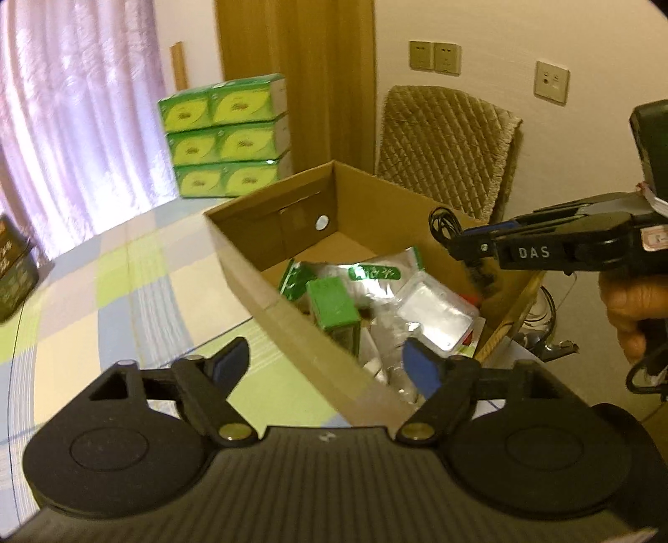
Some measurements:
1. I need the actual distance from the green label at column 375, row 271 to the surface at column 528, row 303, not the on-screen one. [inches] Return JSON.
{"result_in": 7.2}
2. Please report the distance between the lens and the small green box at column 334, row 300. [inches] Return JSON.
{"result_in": 9.8}
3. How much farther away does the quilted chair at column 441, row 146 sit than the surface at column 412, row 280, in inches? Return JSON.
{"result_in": 15.4}
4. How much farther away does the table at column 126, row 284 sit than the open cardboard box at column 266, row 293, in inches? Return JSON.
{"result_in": 7.3}
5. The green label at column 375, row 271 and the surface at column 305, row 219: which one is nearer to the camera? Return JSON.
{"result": "green label at column 375, row 271"}
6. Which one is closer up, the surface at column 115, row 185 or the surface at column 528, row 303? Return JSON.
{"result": "surface at column 528, row 303"}
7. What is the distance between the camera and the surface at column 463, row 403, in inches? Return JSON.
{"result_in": 2.8}
